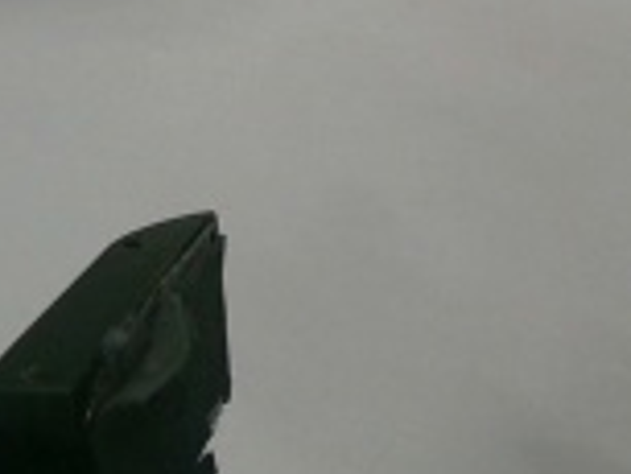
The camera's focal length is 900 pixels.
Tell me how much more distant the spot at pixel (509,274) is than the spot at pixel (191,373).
8.2 centimeters
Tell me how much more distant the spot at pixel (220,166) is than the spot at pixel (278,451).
3.4 centimeters
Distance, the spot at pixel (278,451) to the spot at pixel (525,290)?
5.4 centimeters
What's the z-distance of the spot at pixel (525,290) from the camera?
16.8 centimeters
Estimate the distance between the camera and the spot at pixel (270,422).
16.7 centimeters
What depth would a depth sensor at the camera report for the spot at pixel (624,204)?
17.2 centimeters
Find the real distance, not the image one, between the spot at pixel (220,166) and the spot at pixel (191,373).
11.4 centimeters
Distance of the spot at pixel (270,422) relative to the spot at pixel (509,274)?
5.3 centimeters
